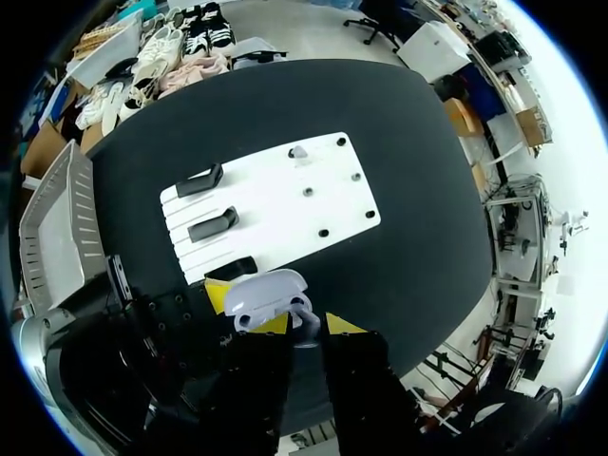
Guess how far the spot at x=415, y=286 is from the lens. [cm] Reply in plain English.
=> The range from the camera to the spot at x=415, y=286 is 33.3 centimeters.
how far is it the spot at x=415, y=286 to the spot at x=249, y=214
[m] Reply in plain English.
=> The real-world distance between the spot at x=415, y=286 and the spot at x=249, y=214 is approximately 0.315 meters.
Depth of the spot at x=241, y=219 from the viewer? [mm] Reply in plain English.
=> Relative to the camera, the spot at x=241, y=219 sits at a depth of 252 millimeters.
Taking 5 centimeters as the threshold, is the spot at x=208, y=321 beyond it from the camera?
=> yes
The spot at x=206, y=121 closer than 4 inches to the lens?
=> no
